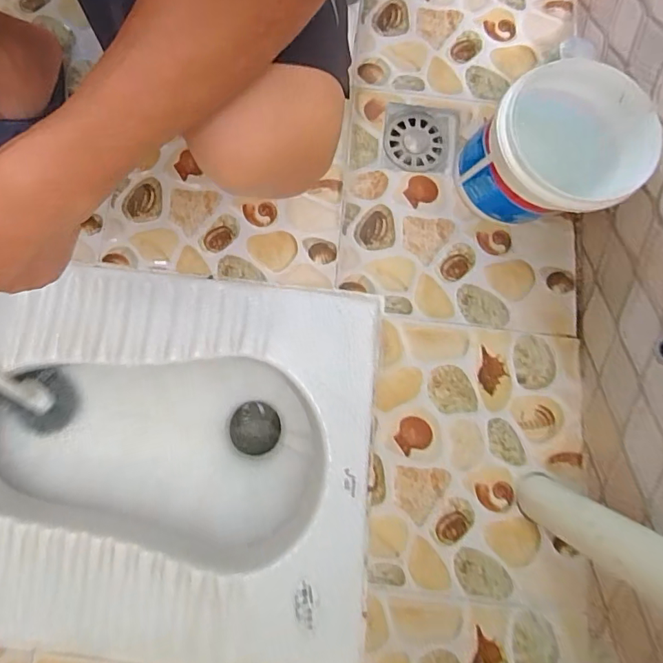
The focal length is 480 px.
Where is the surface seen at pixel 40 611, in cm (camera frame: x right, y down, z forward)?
(-32.4, 30.0, 54.4)

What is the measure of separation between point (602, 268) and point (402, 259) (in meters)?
0.23

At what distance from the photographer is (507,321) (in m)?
0.64

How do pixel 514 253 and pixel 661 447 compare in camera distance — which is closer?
pixel 661 447

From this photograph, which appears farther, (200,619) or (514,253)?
(514,253)

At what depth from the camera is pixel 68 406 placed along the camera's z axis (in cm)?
62.8

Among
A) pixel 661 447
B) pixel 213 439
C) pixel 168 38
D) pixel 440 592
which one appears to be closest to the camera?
pixel 168 38

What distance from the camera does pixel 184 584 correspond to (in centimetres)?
57.4

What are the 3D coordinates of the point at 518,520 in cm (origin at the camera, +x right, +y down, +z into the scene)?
(19.8, 19.9, 63.6)

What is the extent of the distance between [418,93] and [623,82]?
220mm

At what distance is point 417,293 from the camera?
2.033 feet

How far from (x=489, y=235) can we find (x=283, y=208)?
26.3 cm

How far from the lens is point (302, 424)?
0.74m

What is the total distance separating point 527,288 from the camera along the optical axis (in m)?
0.65

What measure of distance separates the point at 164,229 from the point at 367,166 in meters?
0.28

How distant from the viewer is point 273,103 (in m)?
0.28

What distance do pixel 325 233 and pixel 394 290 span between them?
0.11m

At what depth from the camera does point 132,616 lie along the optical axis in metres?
0.56

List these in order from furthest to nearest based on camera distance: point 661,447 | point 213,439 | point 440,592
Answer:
point 213,439
point 440,592
point 661,447

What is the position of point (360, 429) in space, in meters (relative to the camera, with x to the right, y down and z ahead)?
(0.026, 0.106, 0.608)

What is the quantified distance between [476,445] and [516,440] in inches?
1.85

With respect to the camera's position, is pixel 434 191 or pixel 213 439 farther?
pixel 213 439

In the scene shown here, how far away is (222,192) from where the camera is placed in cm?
57.4
